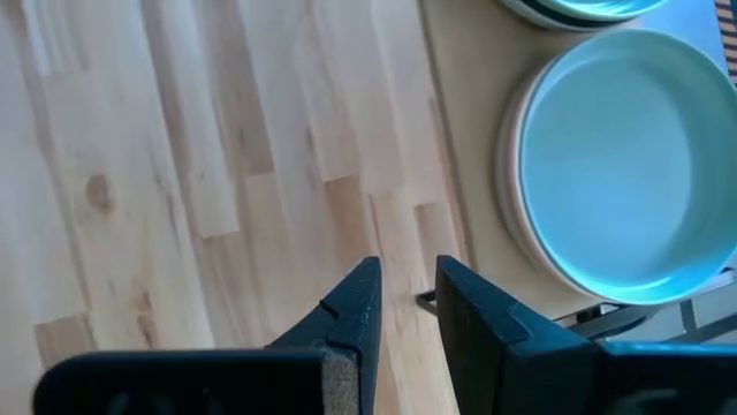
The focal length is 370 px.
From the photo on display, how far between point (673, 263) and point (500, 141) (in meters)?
0.16

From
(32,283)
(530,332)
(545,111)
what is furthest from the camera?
(32,283)

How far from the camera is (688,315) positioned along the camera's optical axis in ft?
5.69

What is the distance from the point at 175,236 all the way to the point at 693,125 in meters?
0.44

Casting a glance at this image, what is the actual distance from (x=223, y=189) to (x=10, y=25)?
21.5 cm

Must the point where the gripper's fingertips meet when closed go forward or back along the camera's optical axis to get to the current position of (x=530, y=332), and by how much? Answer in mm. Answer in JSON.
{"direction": "back", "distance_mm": 46}

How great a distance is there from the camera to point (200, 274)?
350mm

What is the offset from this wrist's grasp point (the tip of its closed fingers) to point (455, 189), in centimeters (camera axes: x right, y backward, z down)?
(4.8, -16.2, -3.2)

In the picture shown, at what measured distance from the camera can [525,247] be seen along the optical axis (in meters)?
0.25

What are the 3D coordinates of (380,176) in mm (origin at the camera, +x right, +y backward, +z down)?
(6, -401, -33)

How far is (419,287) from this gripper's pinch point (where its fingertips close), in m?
0.31

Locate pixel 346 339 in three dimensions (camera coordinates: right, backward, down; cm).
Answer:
(-0.5, -6.0, 2.1)

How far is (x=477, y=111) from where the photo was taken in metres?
0.27

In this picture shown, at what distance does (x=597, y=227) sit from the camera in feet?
0.87

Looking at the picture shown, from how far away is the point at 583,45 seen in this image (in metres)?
0.24

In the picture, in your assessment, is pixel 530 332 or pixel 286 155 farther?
pixel 286 155

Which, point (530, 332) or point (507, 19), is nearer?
point (530, 332)

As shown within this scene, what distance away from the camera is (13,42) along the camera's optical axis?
31.2 centimetres

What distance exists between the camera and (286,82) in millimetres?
375

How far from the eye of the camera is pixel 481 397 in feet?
0.24

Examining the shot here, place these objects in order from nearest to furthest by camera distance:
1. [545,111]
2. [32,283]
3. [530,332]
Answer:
[530,332] → [545,111] → [32,283]

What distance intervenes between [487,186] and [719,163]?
0.575ft

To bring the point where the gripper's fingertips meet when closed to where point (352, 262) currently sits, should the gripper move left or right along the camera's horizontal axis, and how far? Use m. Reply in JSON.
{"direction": "left", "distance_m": 0.034}

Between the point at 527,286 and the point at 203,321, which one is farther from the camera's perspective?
the point at 203,321

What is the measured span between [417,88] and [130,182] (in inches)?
11.82

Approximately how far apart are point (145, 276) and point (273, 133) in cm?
17.7

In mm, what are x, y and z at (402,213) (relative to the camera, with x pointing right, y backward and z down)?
(30, -406, 6)
